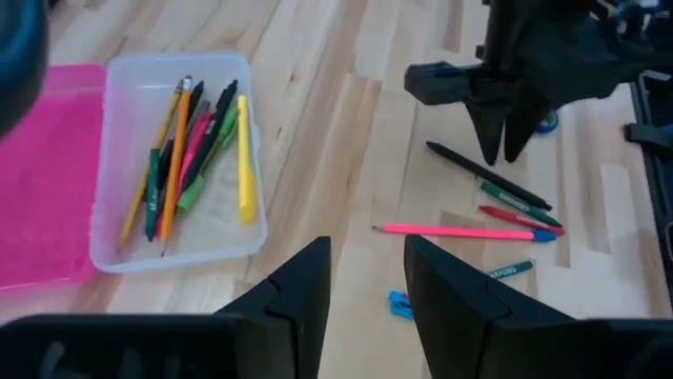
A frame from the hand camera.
To center on the dark pencil at (x=437, y=147), the arm must translate right.
Counting only the direction the gripper points, the yellow highlighter at (x=246, y=173) is ahead of the jaw tips by 21.2cm.
Seen from the wrist camera, the yellow highlighter at (x=246, y=173) is offset from the fingertips by 9.8cm to the left.
The teal pen at (x=489, y=188) sits 28.6cm from the gripper's fingertips.
The left/right displacement of the yellow pencil at (x=124, y=235) relative to the tool tip is 19.2cm to the left.
